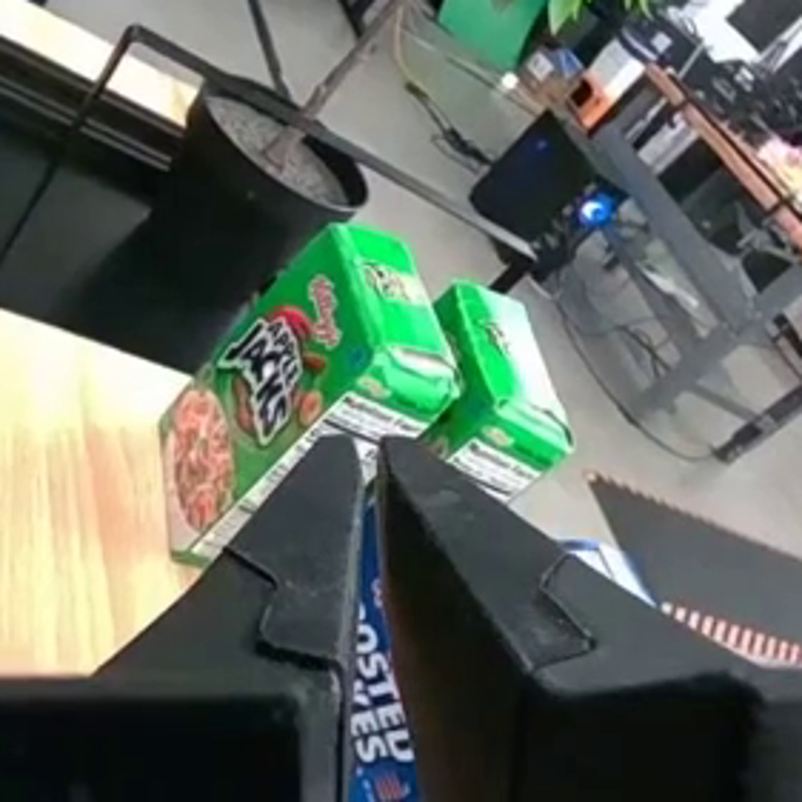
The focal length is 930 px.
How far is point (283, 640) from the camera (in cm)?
6.3
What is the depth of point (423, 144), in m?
3.669
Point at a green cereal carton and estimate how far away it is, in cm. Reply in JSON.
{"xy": [332, 363], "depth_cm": 30.7}
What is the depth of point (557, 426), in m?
0.327
